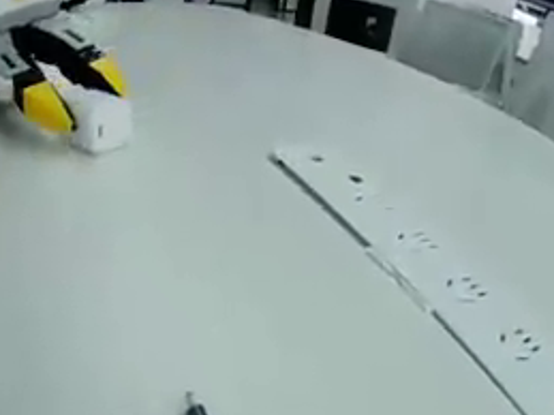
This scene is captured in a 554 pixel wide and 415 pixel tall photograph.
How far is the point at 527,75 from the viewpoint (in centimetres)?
204.1

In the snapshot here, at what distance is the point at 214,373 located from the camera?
15.5 centimetres

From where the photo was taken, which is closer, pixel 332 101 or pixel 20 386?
pixel 20 386

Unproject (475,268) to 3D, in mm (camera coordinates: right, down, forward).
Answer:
(120, 32, 252)

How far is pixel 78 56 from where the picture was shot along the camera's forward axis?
328 millimetres

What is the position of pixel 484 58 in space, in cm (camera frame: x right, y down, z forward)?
(88.9, -67.2, 173.8)

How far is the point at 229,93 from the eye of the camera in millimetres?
494

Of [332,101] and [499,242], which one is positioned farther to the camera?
[332,101]

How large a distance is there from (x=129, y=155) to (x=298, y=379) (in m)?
0.215

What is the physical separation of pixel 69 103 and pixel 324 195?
0.613 ft

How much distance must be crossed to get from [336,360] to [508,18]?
7.390ft

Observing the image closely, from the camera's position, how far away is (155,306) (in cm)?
18.0

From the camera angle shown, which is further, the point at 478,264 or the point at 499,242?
the point at 499,242

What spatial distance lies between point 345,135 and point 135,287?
0.922 ft

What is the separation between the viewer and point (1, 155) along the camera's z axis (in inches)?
11.46

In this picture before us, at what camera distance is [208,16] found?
128.9cm

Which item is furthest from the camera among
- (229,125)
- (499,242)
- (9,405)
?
(229,125)

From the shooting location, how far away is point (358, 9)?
266.1 cm

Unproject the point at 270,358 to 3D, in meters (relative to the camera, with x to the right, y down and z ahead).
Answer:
(-0.002, 0.057, 0.166)

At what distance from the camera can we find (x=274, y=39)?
0.972 metres

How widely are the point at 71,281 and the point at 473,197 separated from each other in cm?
30.9

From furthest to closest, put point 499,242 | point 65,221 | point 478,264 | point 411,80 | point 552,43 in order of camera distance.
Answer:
point 552,43, point 411,80, point 499,242, point 478,264, point 65,221

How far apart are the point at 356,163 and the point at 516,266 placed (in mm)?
146
